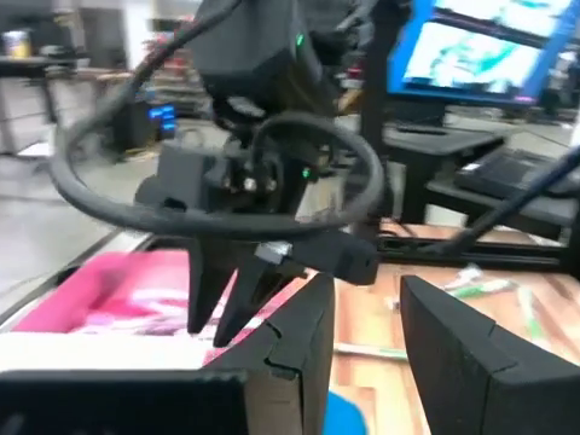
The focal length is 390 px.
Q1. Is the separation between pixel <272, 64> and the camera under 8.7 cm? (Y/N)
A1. N

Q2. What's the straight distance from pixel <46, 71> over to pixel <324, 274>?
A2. 4349 mm

